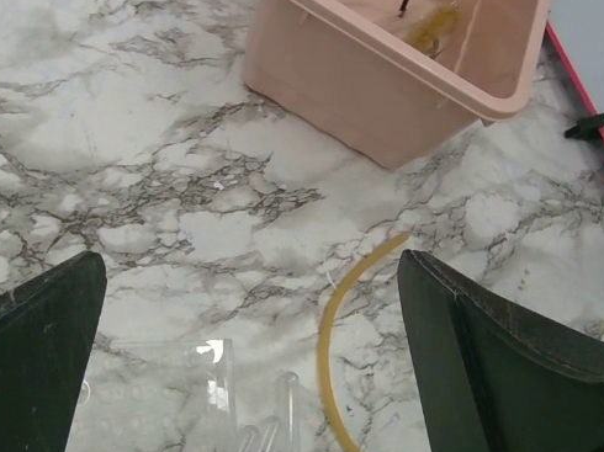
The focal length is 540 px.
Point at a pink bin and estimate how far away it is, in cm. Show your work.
Pixel: (388, 97)
Endpoints: (257, 10), (541, 38)
Span in the image = √((541 - 257)² + (38 - 10)²) = 285 px
Actual span ≈ 21.4 cm
Distance = focal length · actual span / span in the image = 540 · 21.4 / 285 = 40.5 cm
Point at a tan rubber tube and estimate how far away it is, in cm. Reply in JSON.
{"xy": [323, 355], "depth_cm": 39.7}
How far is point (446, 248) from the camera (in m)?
0.476
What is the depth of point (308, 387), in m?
0.387
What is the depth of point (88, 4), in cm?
45.8
